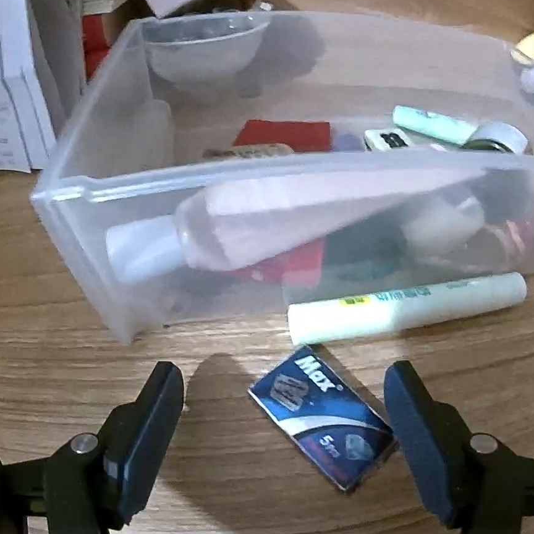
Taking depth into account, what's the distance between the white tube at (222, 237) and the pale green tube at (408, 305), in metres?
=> 0.076
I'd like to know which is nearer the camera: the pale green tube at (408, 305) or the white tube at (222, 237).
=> white tube
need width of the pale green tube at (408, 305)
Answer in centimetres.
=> 1.5
